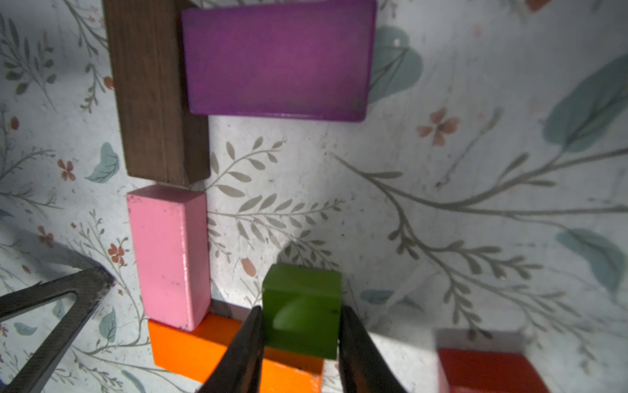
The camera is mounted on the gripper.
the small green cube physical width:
1 inch
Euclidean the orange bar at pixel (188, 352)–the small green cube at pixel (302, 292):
3 inches
